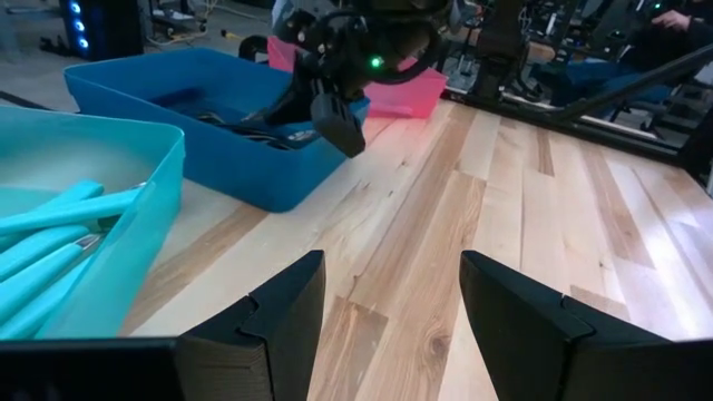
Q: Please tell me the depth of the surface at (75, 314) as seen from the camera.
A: 145 millimetres
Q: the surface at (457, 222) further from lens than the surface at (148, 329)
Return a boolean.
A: True
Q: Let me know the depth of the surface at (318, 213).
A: 327 millimetres
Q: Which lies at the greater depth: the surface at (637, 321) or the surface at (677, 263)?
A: The surface at (677, 263)
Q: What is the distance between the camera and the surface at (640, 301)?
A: 305 millimetres
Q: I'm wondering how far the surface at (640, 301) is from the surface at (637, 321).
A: 30 millimetres
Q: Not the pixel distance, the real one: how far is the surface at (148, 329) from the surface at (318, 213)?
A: 160 millimetres
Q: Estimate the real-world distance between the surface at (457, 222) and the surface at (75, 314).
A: 301 millimetres
